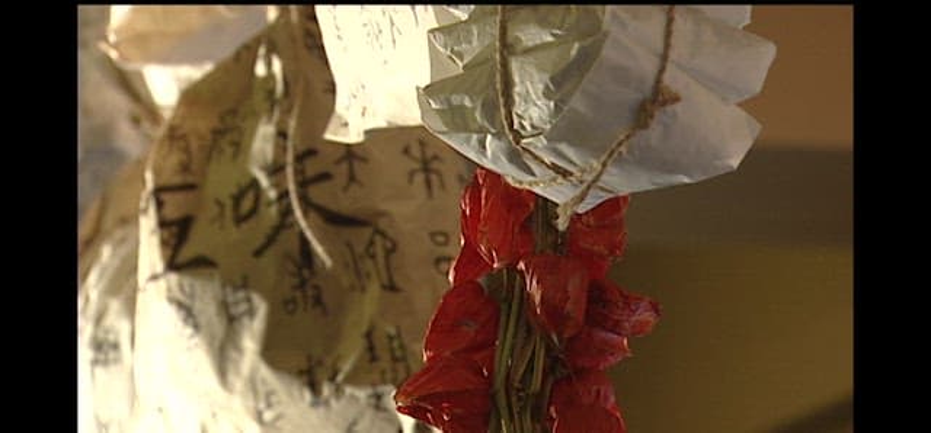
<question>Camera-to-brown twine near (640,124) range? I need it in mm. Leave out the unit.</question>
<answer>891</answer>
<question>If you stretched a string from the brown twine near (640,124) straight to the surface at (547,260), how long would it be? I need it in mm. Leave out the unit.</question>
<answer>167</answer>
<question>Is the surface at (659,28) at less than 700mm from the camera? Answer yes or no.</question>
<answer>no</answer>
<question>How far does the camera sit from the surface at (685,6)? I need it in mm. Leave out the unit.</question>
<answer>886</answer>
